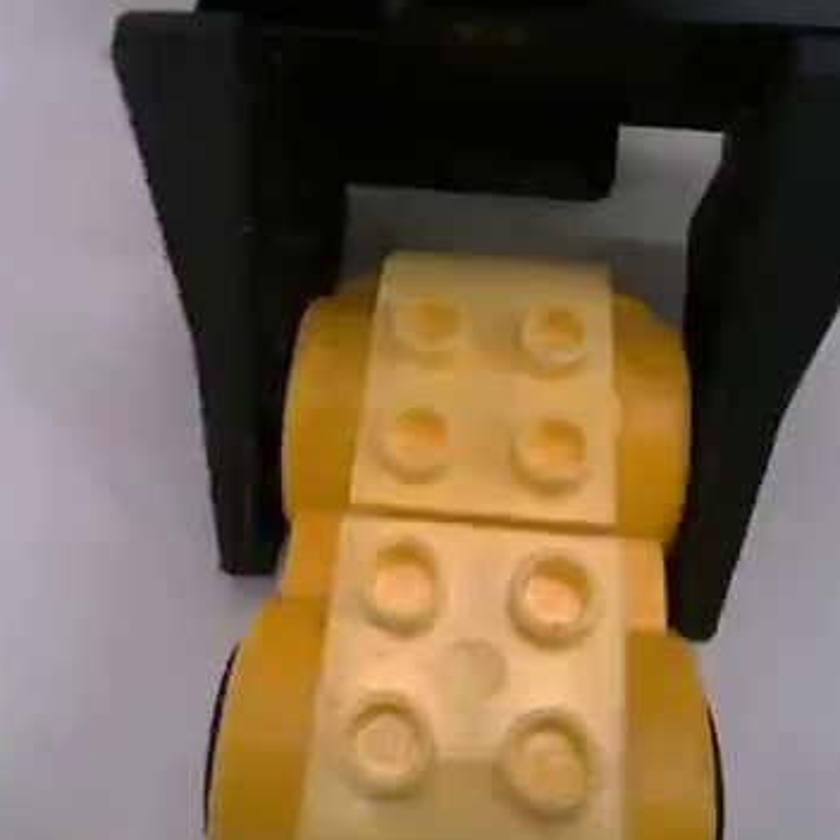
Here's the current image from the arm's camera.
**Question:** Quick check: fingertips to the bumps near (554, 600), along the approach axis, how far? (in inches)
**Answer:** About 0.6 in, forward only.

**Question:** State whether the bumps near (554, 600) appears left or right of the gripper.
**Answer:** That's right.

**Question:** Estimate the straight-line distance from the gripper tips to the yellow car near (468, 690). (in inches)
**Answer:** I estimate 0.4 in.

